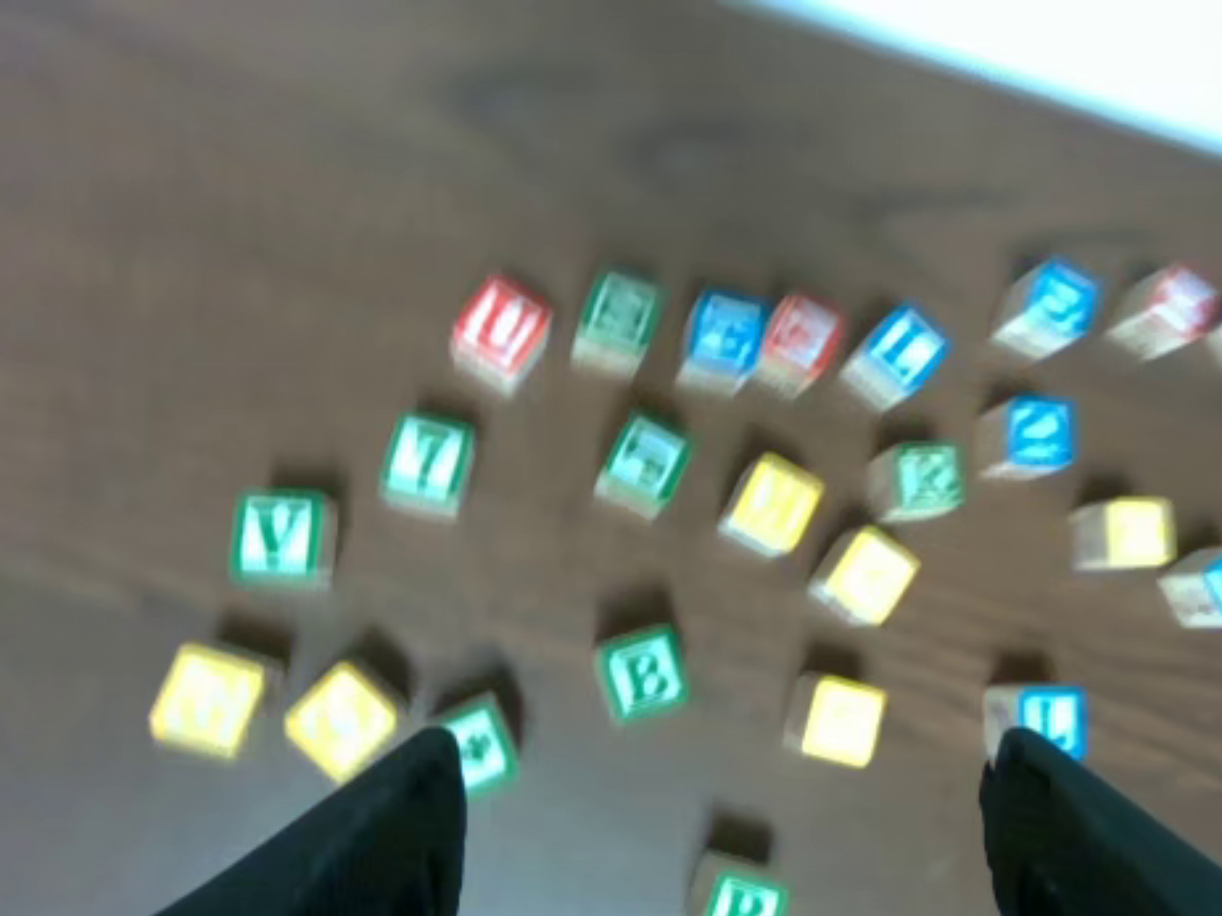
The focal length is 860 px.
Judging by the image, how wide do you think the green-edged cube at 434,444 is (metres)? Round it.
Probably around 0.03 metres.
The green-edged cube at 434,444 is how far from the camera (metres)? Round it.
About 0.34 metres.
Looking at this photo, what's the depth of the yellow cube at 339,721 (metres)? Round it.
It's 0.31 metres away.
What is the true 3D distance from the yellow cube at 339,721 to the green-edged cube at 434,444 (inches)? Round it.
It's about 4 inches.
